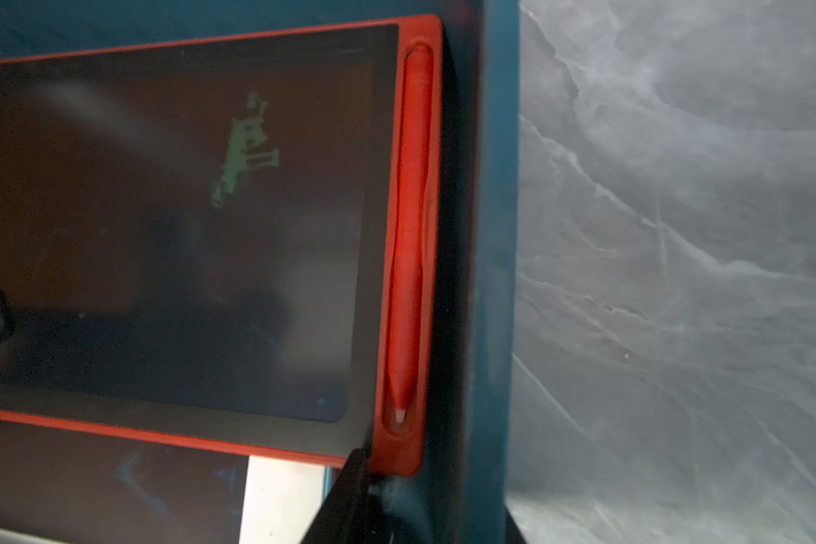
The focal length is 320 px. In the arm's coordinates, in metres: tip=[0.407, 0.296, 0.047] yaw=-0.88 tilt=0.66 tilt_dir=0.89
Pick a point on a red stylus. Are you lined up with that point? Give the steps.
Red stylus: pixel (412, 200)
Spot straight below the gripper: (415, 467)
Error right in the picture ≈ -0.001 m
Error up in the picture ≈ 0.075 m
Picture right, in the arm's axes = (cos(yaw), sin(yaw)) = (cos(-0.88), sin(-0.88)) = (0.637, -0.771)
Picture up, in the arm's axes = (-sin(yaw), cos(yaw)) = (0.771, 0.637)
Move = error right × picture right + error up × picture up = -0.001 × (0.637, -0.771) + 0.075 × (0.771, 0.637) = (0.057, 0.049) m
Target = tip + move = (0.407, 0.296) + (0.057, 0.049) = (0.464, 0.345) m
Distance to move = √(0.057² + 0.049²) = 0.075 m
Lined up (within 0.02 m)? 0.075 ≥ 0.02, so no
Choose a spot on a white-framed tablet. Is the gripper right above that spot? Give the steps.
White-framed tablet: pixel (271, 501)
Spot straight below the gripper: (415, 467)
Error right in the picture ≈ -0.046 m
Error up in the picture ≈ -0.014 m
Picture right, in the arm's axes = (cos(yaw), sin(yaw)) = (cos(-0.88), sin(-0.88)) = (0.637, -0.771)
Picture up, in the arm's axes = (-sin(yaw), cos(yaw)) = (0.771, 0.637)
Move = error right × picture right + error up × picture up = -0.046 × (0.637, -0.771) + (-0.014) × (0.771, 0.637) = (-0.040, 0.027) m
Target = tip + move = (0.407, 0.296) + (-0.040, 0.027) = (0.367, 0.323) m
Distance to move = √((-0.040)² + 0.027²) = 0.048 m
Lined up (within 0.02 m)? 0.048 ≥ 0.02, so no
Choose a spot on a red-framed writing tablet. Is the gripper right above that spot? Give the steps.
Red-framed writing tablet: pixel (160, 225)
Spot straight below the gripper: (415, 467)
Error right in the picture ≈ -0.096 m
Error up in the picture ≈ 0.073 m
Picture right, in the arm's axes = (cos(yaw), sin(yaw)) = (cos(-0.88), sin(-0.88)) = (0.637, -0.771)
Picture up, in the arm's axes = (-sin(yaw), cos(yaw)) = (0.771, 0.637)
Move = error right × picture right + error up × picture up = -0.096 × (0.637, -0.771) + 0.073 × (0.771, 0.637) = (-0.005, 0.121) m
Target = tip + move = (0.407, 0.296) + (-0.005, 0.121) = (0.402, 0.417) m
Distance to move = √((-0.005)² + 0.121²) = 0.121 m
Lined up (within 0.02 m)? 0.121 ≥ 0.02, so no
